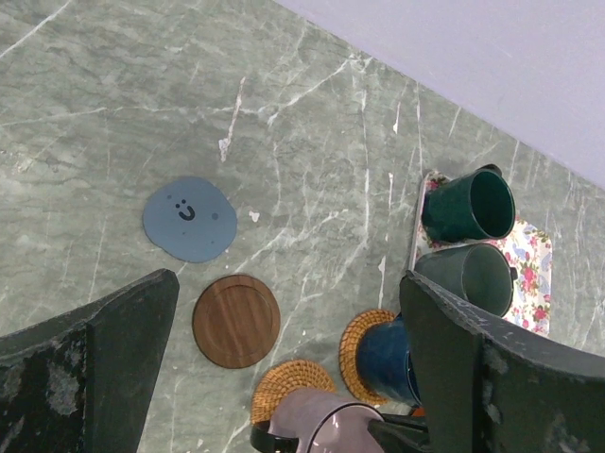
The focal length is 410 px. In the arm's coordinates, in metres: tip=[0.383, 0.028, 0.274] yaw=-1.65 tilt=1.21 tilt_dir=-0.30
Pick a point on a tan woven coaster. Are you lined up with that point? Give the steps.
Tan woven coaster: pixel (296, 375)
Spot straight below the gripper: (151, 311)
Error right in the picture ~ 0.148 m
Error up in the picture ~ -0.059 m
Picture right, in the arm's axes = (cos(yaw), sin(yaw)) = (cos(-1.65), sin(-1.65)) = (-0.079, -0.997)
Picture up, in the arm's axes = (-sin(yaw), cos(yaw)) = (0.997, -0.079)
Move = error right * picture right + error up * picture up = 0.148 * (-0.079, -0.997) + (-0.059) * (0.997, -0.079) = (-0.071, -0.143) m
New position = tip + move = (0.383, 0.028) + (-0.071, -0.143) = (0.312, -0.115) m
Distance to move = sqrt((-0.071)**2 + (-0.143)**2) = 0.160 m
Lined up (within 0.02 m)? 0.160 >= 0.02, so no
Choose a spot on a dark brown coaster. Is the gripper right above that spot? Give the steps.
Dark brown coaster: pixel (234, 316)
Spot straight below the gripper: (151, 311)
Error right in the picture ~ 0.077 m
Error up in the picture ~ -0.003 m
Picture right, in the arm's axes = (cos(yaw), sin(yaw)) = (cos(-1.65), sin(-1.65)) = (-0.079, -0.997)
Picture up, in the arm's axes = (-sin(yaw), cos(yaw)) = (0.997, -0.079)
Move = error right * picture right + error up * picture up = 0.077 * (-0.079, -0.997) + (-0.003) * (0.997, -0.079) = (-0.009, -0.077) m
New position = tip + move = (0.383, 0.028) + (-0.009, -0.077) = (0.374, -0.049) m
Distance to move = sqrt((-0.009)**2 + (-0.077)**2) = 0.078 m
Lined up (within 0.02 m)? 0.078 >= 0.02, so no
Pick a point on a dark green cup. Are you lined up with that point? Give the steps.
Dark green cup: pixel (469, 207)
Spot straight below the gripper: (151, 311)
Error right in the picture ~ 0.325 m
Error up in the picture ~ 0.127 m
Picture right, in the arm's axes = (cos(yaw), sin(yaw)) = (cos(-1.65), sin(-1.65)) = (-0.079, -0.997)
Picture up, in the arm's axes = (-sin(yaw), cos(yaw)) = (0.997, -0.079)
Move = error right * picture right + error up * picture up = 0.325 * (-0.079, -0.997) + 0.127 * (0.997, -0.079) = (0.101, -0.334) m
New position = tip + move = (0.383, 0.028) + (0.101, -0.334) = (0.484, -0.306) m
Distance to move = sqrt(0.101**2 + (-0.334)**2) = 0.349 m
Lined up (within 0.02 m)? 0.349 >= 0.02, so no
